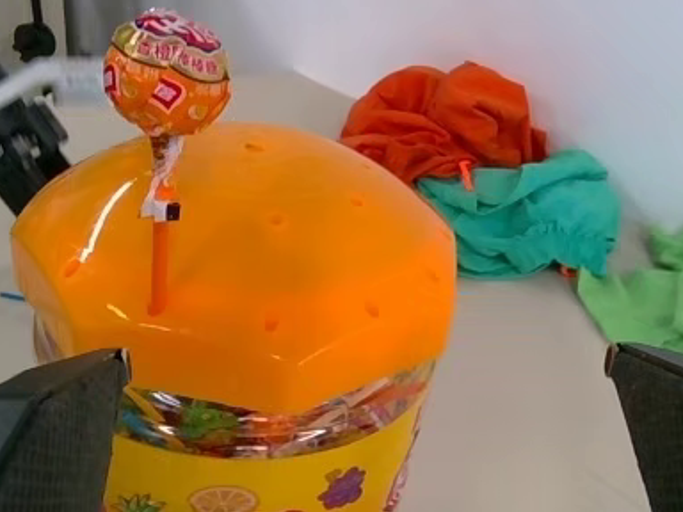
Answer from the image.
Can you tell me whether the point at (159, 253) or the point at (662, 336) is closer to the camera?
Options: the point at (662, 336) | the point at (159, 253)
the point at (159, 253)
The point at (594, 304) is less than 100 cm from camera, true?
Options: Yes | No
Yes
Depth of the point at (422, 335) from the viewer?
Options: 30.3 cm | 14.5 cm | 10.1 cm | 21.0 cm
21.0 cm
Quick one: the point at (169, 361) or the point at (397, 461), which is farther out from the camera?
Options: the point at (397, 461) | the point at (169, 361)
the point at (397, 461)
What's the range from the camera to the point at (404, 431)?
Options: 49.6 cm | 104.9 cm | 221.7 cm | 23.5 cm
23.5 cm
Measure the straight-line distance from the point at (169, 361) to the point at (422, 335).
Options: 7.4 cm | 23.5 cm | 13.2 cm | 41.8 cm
7.4 cm
